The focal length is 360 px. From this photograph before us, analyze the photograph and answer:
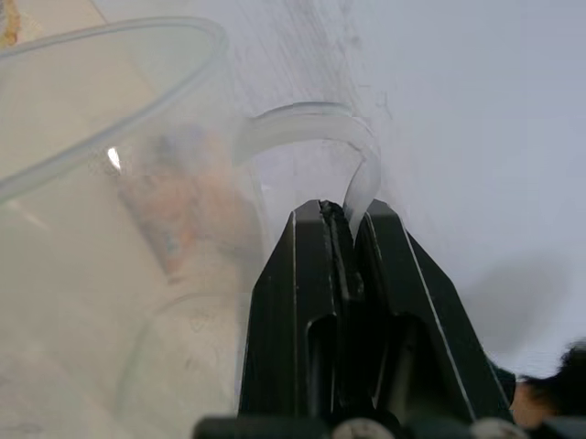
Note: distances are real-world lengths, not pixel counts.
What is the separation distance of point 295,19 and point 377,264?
1.581 ft

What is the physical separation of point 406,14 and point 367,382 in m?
0.501

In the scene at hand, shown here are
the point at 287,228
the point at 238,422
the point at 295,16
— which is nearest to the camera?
the point at 238,422

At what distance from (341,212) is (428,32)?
47.9 centimetres

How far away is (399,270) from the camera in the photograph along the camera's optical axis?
0.205 ft

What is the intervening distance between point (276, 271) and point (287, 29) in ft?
1.574

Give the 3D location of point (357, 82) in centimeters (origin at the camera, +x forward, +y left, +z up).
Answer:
(50.0, -8.9, 18.7)

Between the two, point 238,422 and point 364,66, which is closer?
point 238,422

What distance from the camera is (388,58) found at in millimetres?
483

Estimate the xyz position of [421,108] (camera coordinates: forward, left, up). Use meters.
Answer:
(0.509, -0.183, 0.154)

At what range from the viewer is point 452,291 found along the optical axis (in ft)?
0.206

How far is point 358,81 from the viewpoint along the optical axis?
1.638 feet

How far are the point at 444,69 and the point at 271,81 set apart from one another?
23.7 centimetres

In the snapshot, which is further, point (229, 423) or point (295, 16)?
point (295, 16)

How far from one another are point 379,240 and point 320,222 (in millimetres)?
13

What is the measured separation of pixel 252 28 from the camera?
467mm

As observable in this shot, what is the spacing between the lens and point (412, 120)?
0.518 metres

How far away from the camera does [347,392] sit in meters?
0.064

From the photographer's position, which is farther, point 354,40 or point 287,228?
point 354,40

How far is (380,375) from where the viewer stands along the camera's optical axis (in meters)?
0.063

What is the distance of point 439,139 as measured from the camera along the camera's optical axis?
53.0 centimetres

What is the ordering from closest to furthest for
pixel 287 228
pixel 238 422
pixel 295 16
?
pixel 238 422
pixel 287 228
pixel 295 16

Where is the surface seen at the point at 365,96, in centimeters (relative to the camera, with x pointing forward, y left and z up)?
(50.7, -10.2, 17.0)
